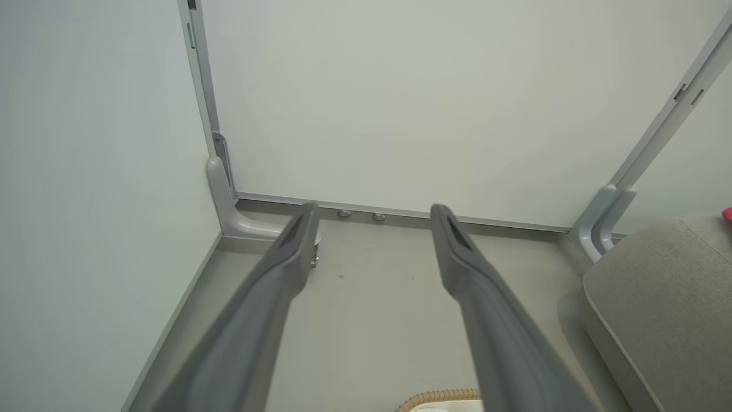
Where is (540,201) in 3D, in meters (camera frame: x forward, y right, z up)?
(0.739, 0.469, -0.011)

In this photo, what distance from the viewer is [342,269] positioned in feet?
2.194

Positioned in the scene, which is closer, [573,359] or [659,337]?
[659,337]

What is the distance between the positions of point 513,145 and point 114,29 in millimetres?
706

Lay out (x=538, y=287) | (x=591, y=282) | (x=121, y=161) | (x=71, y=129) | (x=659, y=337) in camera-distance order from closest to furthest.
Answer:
(x=71, y=129) → (x=121, y=161) → (x=659, y=337) → (x=591, y=282) → (x=538, y=287)

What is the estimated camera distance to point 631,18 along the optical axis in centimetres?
48.2

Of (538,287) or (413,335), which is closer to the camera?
(413,335)

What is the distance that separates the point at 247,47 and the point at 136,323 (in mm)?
479

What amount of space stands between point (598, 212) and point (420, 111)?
1.944 ft

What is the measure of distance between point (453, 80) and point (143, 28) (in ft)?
1.628

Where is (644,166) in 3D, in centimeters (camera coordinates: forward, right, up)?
(67.7, 70.9, 7.8)

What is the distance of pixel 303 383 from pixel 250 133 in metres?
0.504

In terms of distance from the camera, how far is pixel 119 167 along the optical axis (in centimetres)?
30.2

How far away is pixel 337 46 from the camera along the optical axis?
1.670 feet

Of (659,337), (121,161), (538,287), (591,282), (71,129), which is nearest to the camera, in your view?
(71,129)

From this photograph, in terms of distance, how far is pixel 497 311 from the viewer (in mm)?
65

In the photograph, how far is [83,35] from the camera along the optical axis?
0.768 ft

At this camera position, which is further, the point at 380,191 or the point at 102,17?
the point at 380,191

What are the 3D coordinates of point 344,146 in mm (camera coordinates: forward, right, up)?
(634, -48, 116)

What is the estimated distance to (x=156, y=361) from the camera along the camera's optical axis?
1.508ft

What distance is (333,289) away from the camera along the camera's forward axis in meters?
0.623

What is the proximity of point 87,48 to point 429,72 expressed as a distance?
1.635ft

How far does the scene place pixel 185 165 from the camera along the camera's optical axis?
431mm
